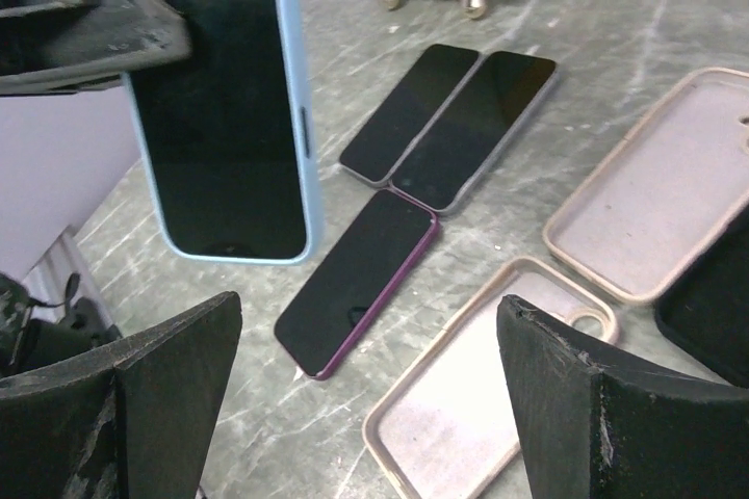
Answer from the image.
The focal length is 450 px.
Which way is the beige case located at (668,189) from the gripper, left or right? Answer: Right, I think.
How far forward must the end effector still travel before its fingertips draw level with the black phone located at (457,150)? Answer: The black phone located at (457,150): 20.0 cm.
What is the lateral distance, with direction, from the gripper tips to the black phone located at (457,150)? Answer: Approximately 5.9 cm right.
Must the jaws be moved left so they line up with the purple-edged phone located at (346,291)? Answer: Yes
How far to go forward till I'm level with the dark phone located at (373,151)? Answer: 23.7 cm more.
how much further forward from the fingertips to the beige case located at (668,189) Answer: About 10.9 cm, forward only.
